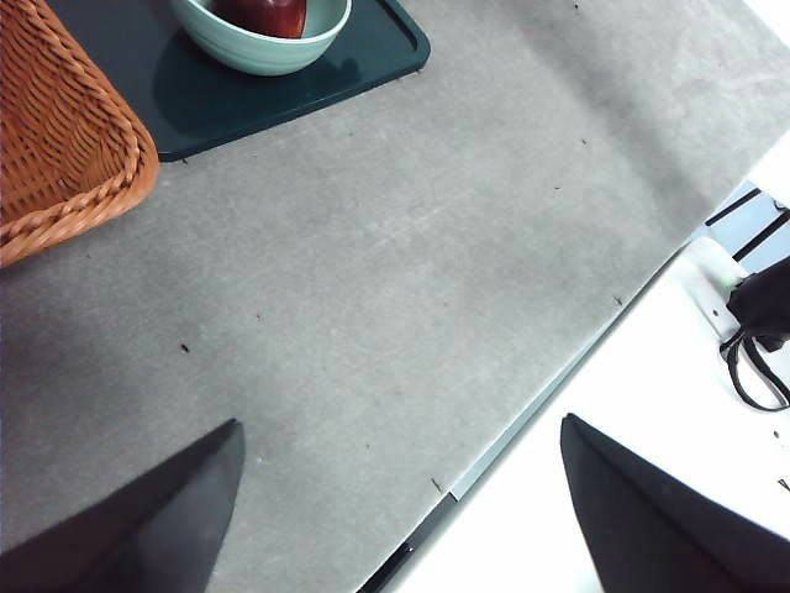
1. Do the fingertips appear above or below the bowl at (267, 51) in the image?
below
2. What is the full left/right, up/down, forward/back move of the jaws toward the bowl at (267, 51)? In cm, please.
left 8.4 cm, then up 9.1 cm, then forward 26.7 cm
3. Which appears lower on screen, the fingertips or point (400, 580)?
point (400, 580)
